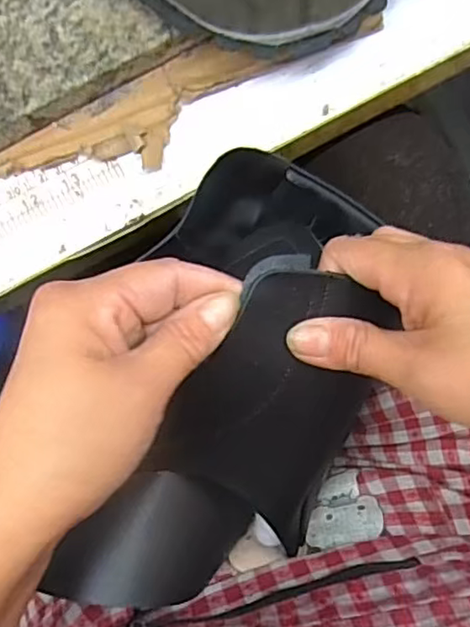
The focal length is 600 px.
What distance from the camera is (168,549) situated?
1.049ft

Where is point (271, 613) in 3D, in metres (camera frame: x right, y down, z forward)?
(0.018, 0.147, 0.289)

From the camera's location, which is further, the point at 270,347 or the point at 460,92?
the point at 460,92

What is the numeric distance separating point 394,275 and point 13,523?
0.170 meters

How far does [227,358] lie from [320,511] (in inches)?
6.09

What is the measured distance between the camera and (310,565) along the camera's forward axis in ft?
1.048

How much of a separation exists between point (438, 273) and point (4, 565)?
0.192m

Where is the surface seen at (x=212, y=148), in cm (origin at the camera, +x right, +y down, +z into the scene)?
(-1.3, -9.3, 33.9)

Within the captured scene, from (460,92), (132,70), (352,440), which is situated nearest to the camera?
(132,70)

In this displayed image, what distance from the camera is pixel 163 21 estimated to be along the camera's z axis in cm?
31.6

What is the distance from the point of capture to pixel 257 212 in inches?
13.53

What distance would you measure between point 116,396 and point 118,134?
0.178 meters

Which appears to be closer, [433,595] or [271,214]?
[433,595]

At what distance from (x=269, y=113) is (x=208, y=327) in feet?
0.512

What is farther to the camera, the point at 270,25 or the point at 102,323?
the point at 270,25

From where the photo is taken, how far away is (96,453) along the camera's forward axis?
20.8 cm

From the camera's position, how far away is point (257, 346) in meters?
0.259

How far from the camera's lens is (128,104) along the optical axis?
1.106ft

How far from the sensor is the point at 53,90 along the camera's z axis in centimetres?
31.6

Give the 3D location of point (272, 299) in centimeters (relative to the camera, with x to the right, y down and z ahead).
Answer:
(1.6, -0.6, 25.2)

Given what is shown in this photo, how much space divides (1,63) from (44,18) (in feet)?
0.109

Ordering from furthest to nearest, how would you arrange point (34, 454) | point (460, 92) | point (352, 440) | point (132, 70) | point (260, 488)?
point (460, 92)
point (352, 440)
point (132, 70)
point (260, 488)
point (34, 454)

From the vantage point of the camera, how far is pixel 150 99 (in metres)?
0.336
